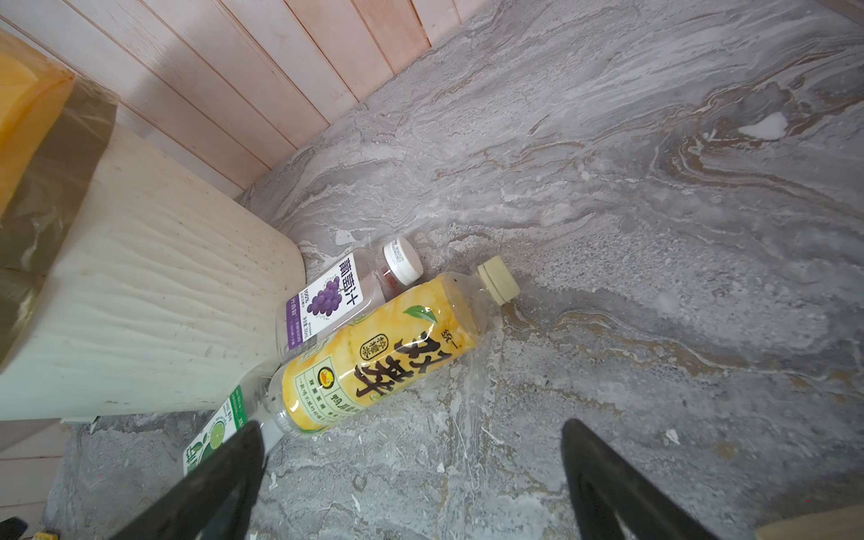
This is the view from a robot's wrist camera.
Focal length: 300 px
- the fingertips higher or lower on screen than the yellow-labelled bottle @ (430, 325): lower
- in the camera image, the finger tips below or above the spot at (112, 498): above
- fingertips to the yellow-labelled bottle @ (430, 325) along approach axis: 9.9 cm
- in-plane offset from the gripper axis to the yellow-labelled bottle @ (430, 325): right by 1.5 cm, then down by 3.5 cm
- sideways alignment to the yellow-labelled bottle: right by 1.5 cm
